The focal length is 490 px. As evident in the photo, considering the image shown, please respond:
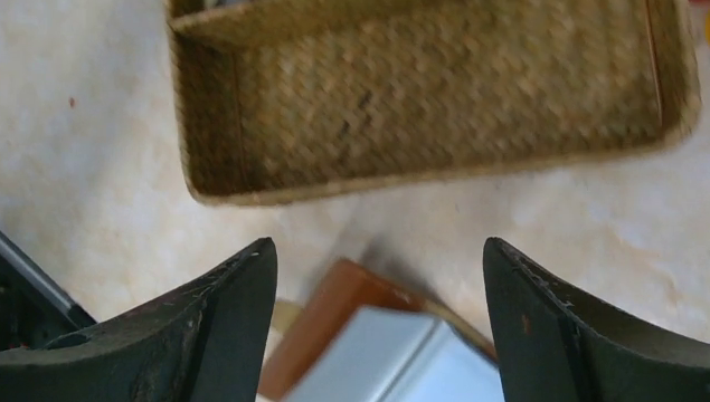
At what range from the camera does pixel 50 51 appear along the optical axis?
15.50 inches

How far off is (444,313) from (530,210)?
78 millimetres

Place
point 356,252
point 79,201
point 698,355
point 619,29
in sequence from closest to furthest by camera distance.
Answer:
1. point 698,355
2. point 619,29
3. point 356,252
4. point 79,201

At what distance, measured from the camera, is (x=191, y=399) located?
0.09m

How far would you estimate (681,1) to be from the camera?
17.6cm

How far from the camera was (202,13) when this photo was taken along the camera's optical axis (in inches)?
10.31

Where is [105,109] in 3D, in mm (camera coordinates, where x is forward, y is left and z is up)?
(375, 187, 69)

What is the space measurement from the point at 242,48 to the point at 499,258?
0.24 metres

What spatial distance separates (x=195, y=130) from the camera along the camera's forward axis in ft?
0.93

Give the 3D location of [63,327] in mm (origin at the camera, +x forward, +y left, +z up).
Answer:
(390, 223, -97)

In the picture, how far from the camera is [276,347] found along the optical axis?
0.28 meters

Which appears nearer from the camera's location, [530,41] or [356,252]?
[530,41]

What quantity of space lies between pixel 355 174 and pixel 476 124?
0.08 meters

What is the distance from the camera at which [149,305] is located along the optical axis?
3.83 inches

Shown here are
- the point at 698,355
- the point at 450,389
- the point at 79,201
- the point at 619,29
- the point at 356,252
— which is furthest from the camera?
the point at 79,201

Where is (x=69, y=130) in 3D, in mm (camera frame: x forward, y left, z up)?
(389, 221, 56)

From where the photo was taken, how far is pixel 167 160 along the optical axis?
35.5cm

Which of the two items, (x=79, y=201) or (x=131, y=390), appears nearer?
(x=131, y=390)

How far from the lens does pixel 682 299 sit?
235mm

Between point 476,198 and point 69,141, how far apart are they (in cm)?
31.7

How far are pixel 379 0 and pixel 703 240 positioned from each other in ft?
0.69

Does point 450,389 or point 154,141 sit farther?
point 154,141

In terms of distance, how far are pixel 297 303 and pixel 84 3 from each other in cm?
28.2
